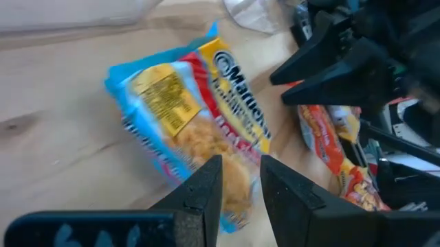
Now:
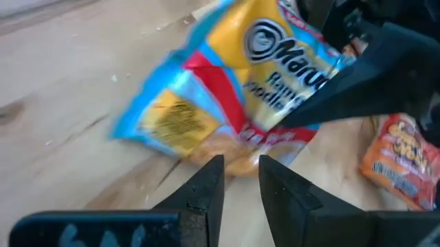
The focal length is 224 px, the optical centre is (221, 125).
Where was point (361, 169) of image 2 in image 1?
hidden
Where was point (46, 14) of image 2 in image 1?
[77, 36]
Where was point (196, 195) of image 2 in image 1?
on the gripper
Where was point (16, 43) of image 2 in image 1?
[43, 57]
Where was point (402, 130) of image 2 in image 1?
[364, 189]
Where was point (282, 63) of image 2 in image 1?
moved
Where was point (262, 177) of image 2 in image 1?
on the gripper
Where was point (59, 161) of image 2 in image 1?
[59, 185]
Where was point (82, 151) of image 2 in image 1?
[85, 177]
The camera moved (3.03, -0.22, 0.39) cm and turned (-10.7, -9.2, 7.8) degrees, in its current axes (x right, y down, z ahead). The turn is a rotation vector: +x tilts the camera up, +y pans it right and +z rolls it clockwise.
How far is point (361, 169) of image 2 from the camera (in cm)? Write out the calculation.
In image 1: hidden, so can't triangulate
Estimated depth: about 31.3 cm
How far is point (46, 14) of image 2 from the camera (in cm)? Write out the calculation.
In image 1: (77, 36)
Lens distortion: small
Without the rotation = (77, 36) rotated by (10.7, 9.2, -7.8) degrees = (101, 13)
Disparity in x = 101 - 46 = 55 px
Pixels from centre = 101 - 221 = -120 px
Depth = (focal length * move right - pixels from centre * move ahead) / disparity = (224 * 3.03 - (-120) * 0.39) / 55 = (678.72 - (-46.8)) / 55 = 725.52 / 55 = 13.2 cm
